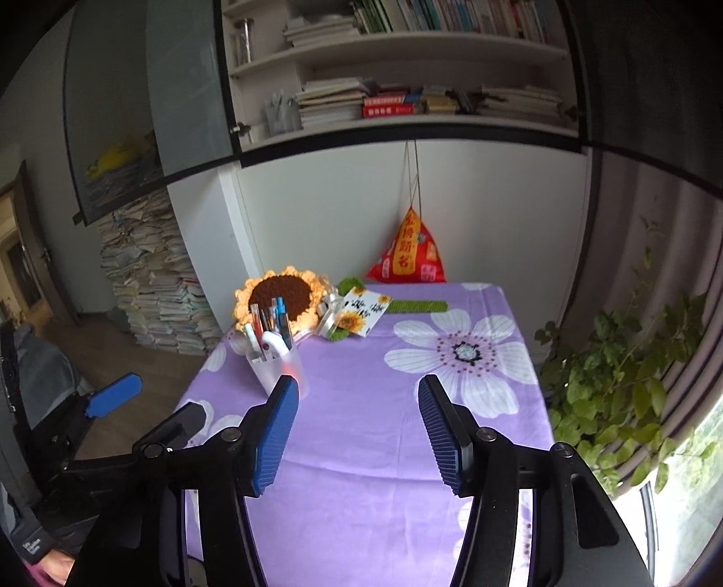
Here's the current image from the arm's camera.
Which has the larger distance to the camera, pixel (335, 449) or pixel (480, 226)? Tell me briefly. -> Pixel (480, 226), by depth.
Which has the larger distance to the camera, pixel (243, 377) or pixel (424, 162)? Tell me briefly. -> Pixel (424, 162), by depth.
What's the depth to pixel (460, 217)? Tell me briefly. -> 71.0 cm, roughly.
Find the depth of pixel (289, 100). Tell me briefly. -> I'd say 62.3 cm.
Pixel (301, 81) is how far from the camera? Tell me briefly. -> Looks like 62.5 cm.
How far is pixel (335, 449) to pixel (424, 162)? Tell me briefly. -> Roughly 67.3 cm in a straight line.
